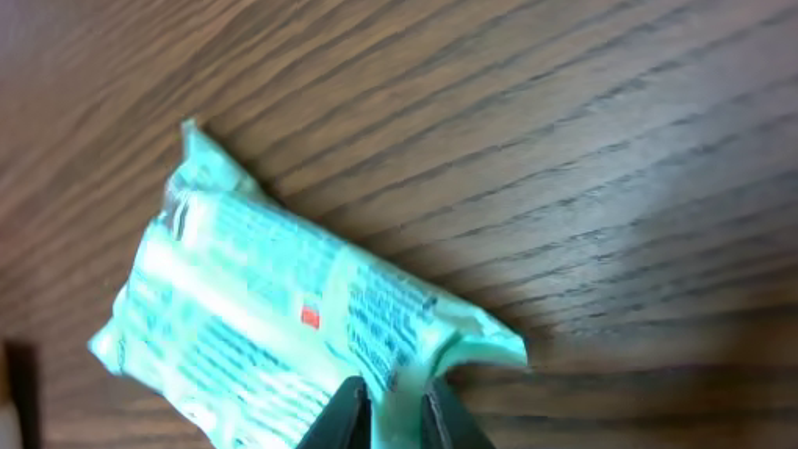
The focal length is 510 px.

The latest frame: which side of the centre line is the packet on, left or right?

left

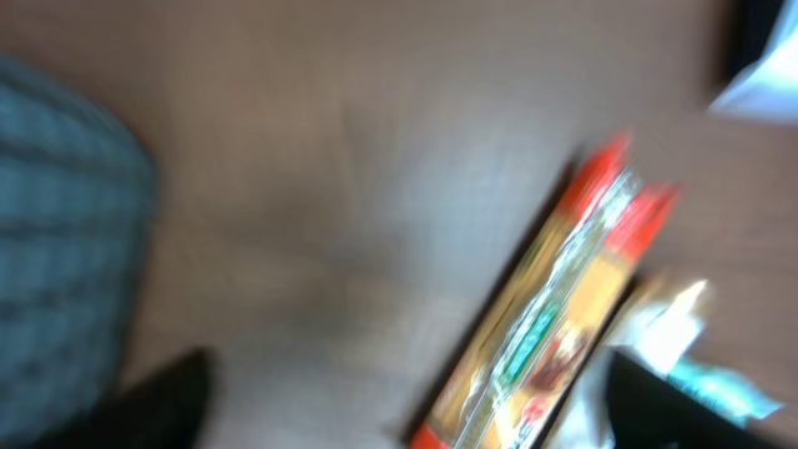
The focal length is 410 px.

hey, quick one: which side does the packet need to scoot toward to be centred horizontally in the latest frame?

left

